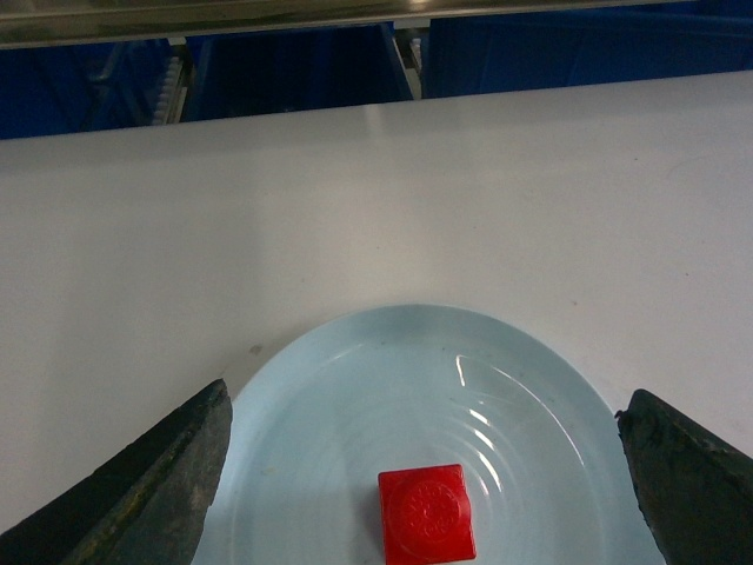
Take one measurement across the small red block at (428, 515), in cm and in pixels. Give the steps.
Real span ≈ 3.0 cm
Opposite edges: (381, 521), (471, 511)
Apparent span = sqrt((471 - 381)^2 + (521 - 511)^2) = 91 px
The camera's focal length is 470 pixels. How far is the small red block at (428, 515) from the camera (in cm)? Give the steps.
Distance = focal length * real span / apparent span = 470 * 3.0 / 91 = 15.5 cm
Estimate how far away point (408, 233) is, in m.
0.278
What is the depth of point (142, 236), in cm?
27.3
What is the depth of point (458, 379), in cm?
22.3
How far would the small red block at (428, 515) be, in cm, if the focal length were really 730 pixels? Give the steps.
Distance = focal length * real span / apparent span = 730 * 3.0 / 91 = 24.1 cm
